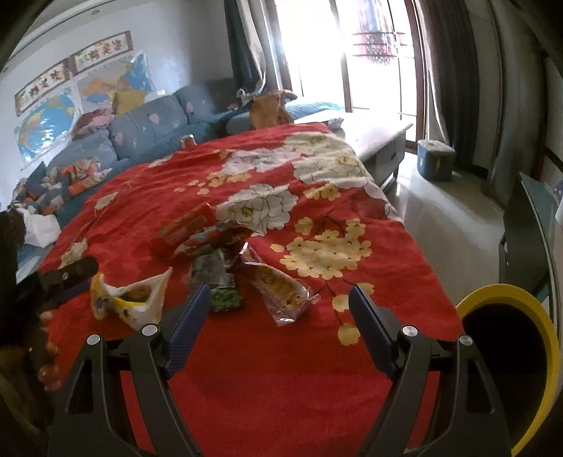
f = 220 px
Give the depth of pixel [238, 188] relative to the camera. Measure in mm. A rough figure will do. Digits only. 323
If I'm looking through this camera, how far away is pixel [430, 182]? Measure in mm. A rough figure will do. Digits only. 1268
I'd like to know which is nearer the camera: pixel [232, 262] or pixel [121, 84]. pixel [232, 262]
